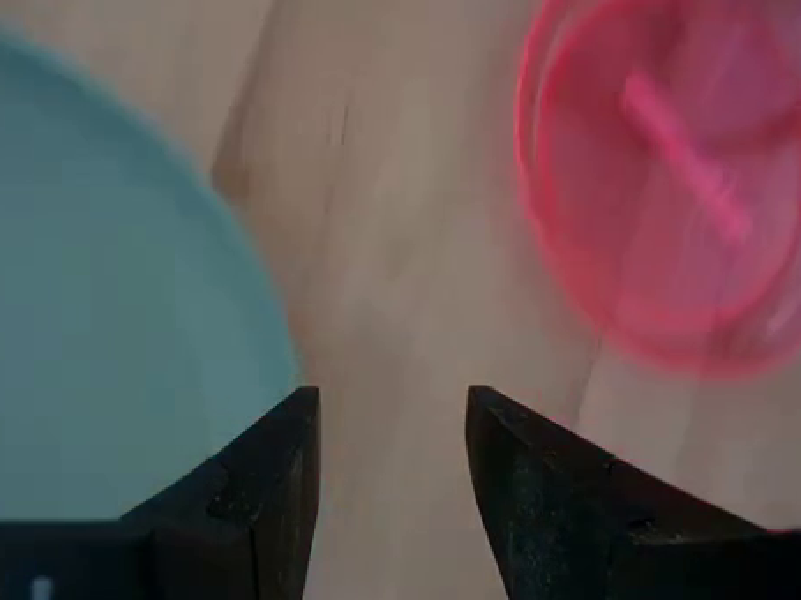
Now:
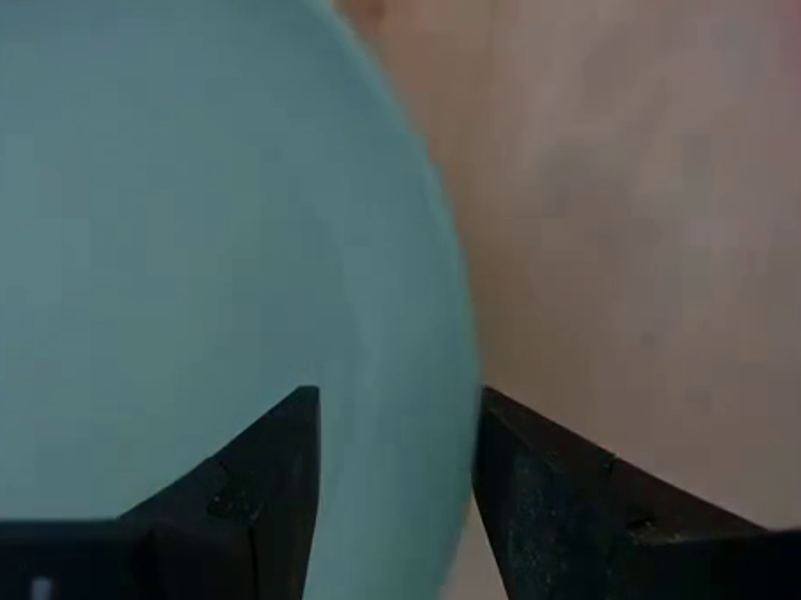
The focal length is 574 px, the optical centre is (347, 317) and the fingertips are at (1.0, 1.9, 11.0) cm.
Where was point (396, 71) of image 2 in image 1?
[257, 236]
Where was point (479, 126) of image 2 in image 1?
[315, 284]
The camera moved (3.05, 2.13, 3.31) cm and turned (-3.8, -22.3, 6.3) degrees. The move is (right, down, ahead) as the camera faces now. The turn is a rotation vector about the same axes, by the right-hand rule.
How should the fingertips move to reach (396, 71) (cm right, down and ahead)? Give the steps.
In image 1: (257, 236)
Lens distortion: small
Without the rotation = (257, 236) rotated by (3.8, 22.3, -6.3) degrees = (473, 193)
Shift in y = 193 - 71 = 122 px
Pixels from centre = 193 - 317 = -124 px
Depth = (focal length * move down - pixels from centre * move ahead) / shift = (574 * 2.13 - (-124) * 3.31) / 122 = (1222.62 - (-410.44)) / 122 = 1633.06 / 122 = 13.4 cm
Right of the camera = (x - centre x) * depth / focal length = (396 - 347) * 13.4 / 574 = 1.1 cm
Down from the camera = (y - centre y) * depth / focal length = (71 - 317) * 13.4 / 574 = -5.7 cm
From the fingertips = (right, down, depth) - fingertips = (1.1, -5.7, 13.4) - (1.0, 1.9, 11.0) = (0.1, -7.6, 2.4) cm
Is that point where the fingertips would close? no
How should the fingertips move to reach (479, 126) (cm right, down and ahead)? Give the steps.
In image 1: (315, 284)
Lens distortion: small
Without the rotation = (315, 284) rotated by (3.8, 22.3, -6.3) degrees = (540, 233)
Shift in y = 233 - 126 = 107 px
Pixels from centre = 233 - 317 = -84 px
Depth = (focal length * move down - pixels from centre * move ahead) / shift = (574 * 2.13 - (-84) * 3.31) / 107 = (1222.62 - (-278.04)) / 107 = 1500.66 / 107 = 14.0 cm
Right of the camera = (x - centre x) * depth / focal length = (479 - 347) * 14.0 / 574 = 3.2 cm
Down from the camera = (y - centre y) * depth / focal length = (126 - 317) * 14.0 / 574 = -4.7 cm
From the fingertips = (right, down, depth) - fingertips = (3.2, -4.7, 14.0) - (1.0, 1.9, 11.0) = (2.2, -6.6, 3.0) cm
Is that point where the fingertips would close? no
